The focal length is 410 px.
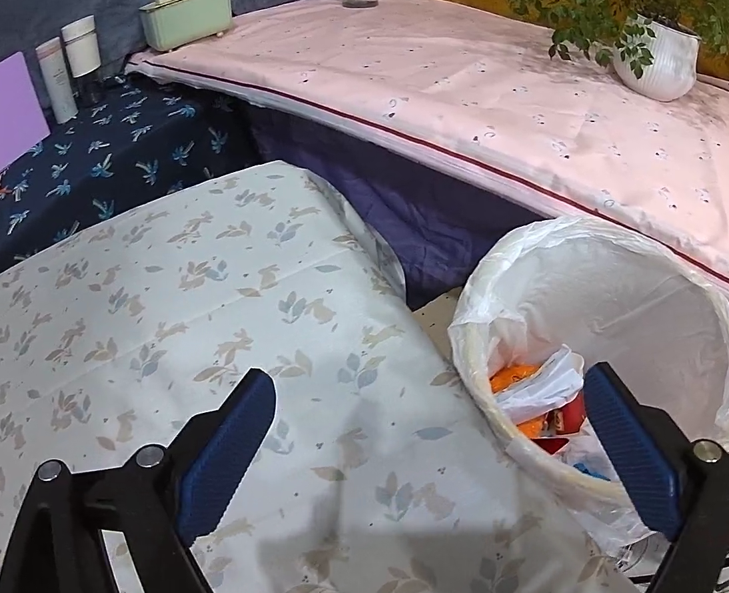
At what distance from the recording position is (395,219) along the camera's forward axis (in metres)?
0.742

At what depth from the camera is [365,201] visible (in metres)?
0.749

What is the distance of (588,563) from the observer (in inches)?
6.78

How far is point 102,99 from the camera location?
735 millimetres

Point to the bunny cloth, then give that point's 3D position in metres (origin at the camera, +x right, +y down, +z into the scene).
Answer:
(157, 325), at (-0.167, 0.026, 0.299)

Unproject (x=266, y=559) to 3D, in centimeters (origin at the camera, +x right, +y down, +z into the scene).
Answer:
(-6.1, 14.9, 19.4)

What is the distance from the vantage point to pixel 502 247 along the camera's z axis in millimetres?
313

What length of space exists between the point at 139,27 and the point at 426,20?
2.254ft

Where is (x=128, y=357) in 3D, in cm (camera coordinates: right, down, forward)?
(-18.6, 5.2, 28.0)

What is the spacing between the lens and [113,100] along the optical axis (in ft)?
2.345

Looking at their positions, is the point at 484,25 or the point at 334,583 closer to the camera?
the point at 334,583

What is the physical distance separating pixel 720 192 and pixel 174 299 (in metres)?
0.584

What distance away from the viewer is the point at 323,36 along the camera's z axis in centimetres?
67.2

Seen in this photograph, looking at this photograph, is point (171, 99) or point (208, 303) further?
point (171, 99)

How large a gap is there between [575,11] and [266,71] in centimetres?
47.3

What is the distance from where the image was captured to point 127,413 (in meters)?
0.251

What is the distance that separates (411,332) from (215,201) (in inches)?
9.79

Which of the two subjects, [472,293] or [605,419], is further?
[472,293]
